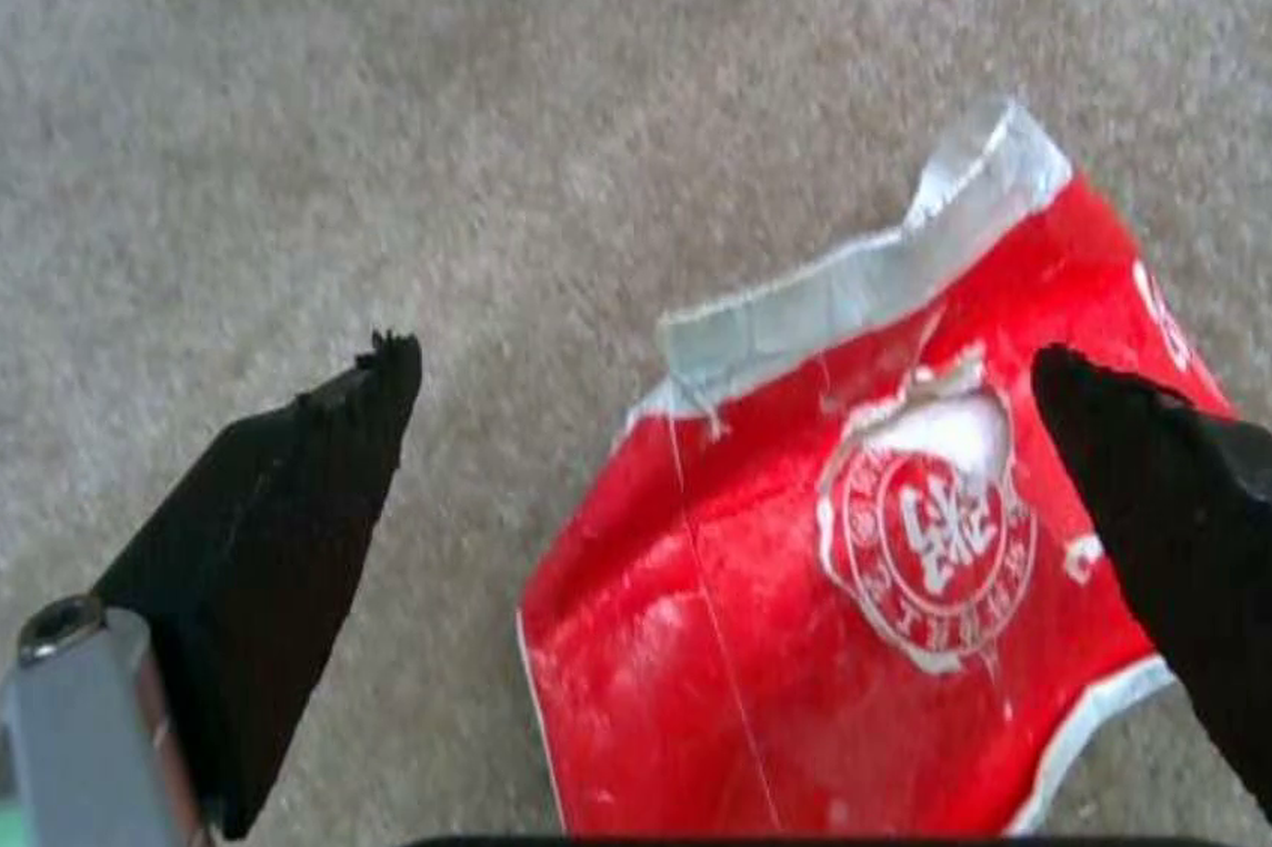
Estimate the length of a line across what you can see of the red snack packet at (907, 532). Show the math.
Physical span ~ 14.4 cm
Edges: (553, 772), (1187, 344)
Apparent span = sqrt((1187 - 553)**2 + (772 - 344)**2) = 765 px
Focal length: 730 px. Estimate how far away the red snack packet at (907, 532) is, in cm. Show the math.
Distance from the camera = focal length * physical span / apparent span = 730 * 14.4 / 765 = 13.7 cm
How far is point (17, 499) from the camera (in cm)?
17.2
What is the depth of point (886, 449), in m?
0.134
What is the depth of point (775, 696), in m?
0.123
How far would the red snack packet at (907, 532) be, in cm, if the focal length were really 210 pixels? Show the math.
Distance from the camera = focal length * physical span / apparent span = 210 * 14.4 / 765 = 4.0 cm
